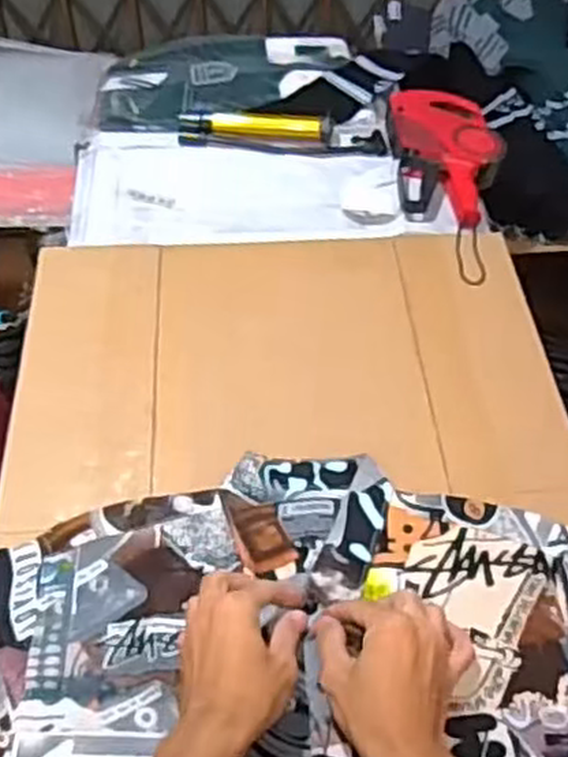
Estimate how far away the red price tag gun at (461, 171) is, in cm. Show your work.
Edges: (464, 99), (464, 283)
Actual size: about 21.3 cm
Size in the image = 283 - 99 = 184 px
Focal length: about 880 px
Distance from the camera = focal length * actual size / size in the image = 880 * 21.3 / 184 = 101.9 cm
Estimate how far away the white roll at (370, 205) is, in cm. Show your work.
Edges: (341, 205), (398, 205)
Actual size: about 6.6 cm
Size in the image = 398 - 341 = 57 px
Distance from the camera = focal length * actual size / size in the image = 880 * 6.6 / 57 = 101.9 cm
